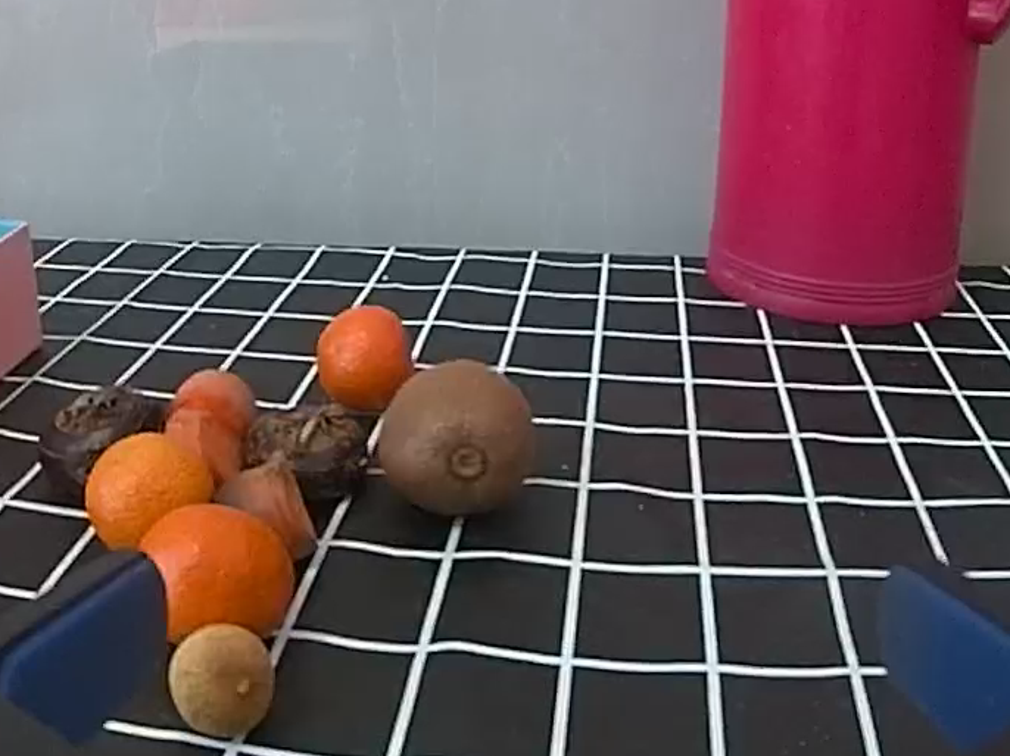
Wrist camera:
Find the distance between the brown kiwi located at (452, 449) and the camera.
around 33.9 centimeters

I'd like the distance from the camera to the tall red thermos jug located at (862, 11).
around 49.0 centimeters

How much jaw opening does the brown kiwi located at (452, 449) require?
around 5.0 centimeters

